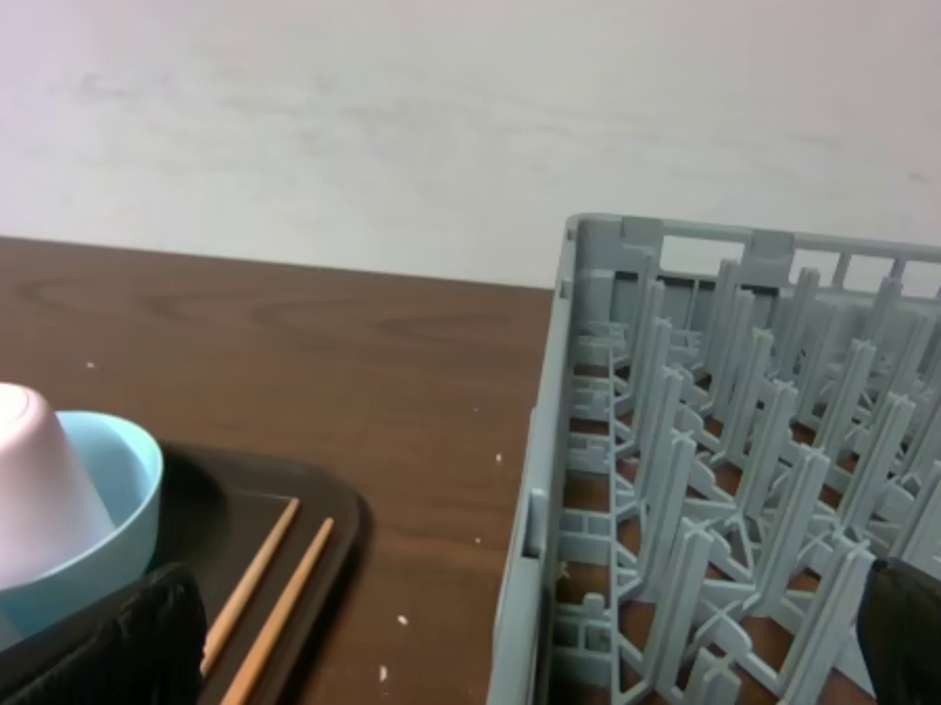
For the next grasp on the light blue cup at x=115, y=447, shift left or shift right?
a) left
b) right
a)
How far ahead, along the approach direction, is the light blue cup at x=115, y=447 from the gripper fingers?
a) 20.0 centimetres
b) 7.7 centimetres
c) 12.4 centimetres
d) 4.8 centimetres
a)
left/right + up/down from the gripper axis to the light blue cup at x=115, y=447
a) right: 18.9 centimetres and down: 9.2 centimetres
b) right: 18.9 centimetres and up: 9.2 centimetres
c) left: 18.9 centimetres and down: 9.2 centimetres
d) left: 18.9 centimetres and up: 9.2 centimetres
c)
